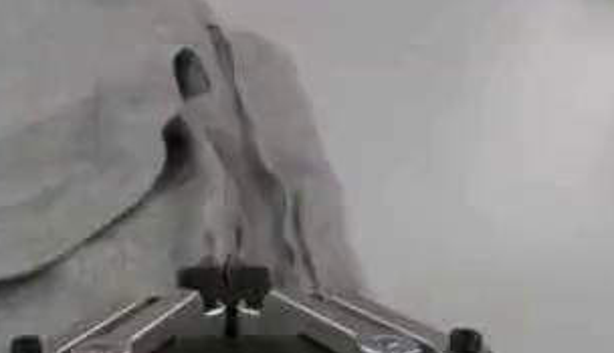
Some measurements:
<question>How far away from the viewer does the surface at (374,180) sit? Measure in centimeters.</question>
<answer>31.4</answer>
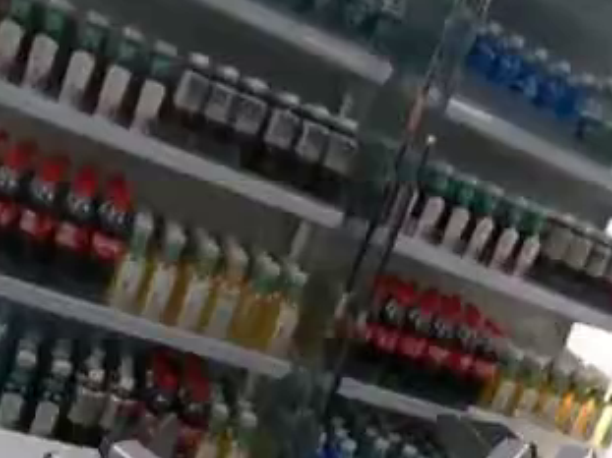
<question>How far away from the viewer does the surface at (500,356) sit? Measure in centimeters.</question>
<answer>164.8</answer>
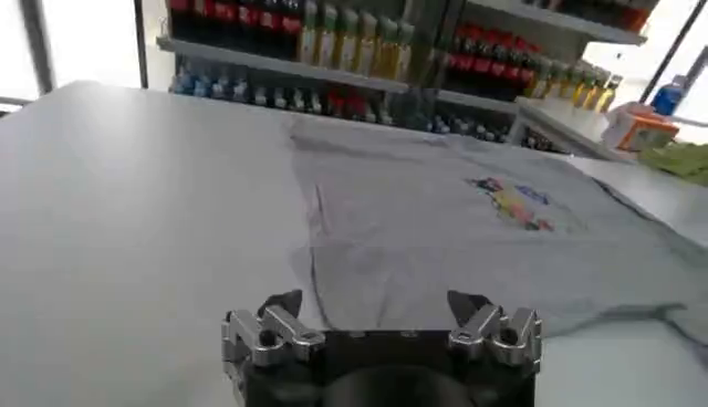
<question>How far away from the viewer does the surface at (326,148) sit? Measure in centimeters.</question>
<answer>55.4</answer>
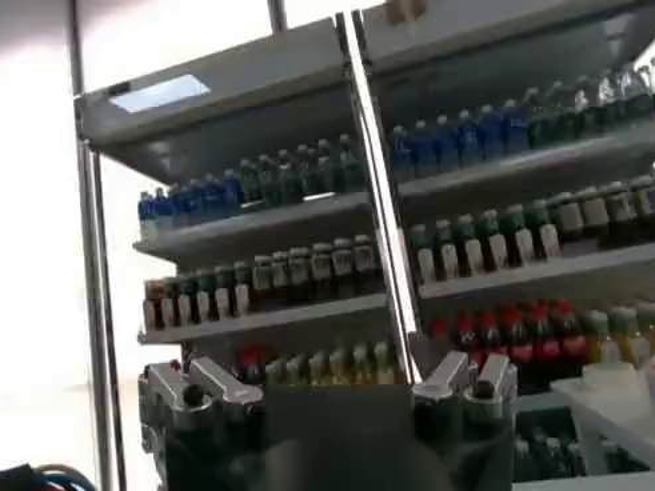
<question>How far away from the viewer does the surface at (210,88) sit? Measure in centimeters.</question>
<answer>145.4</answer>
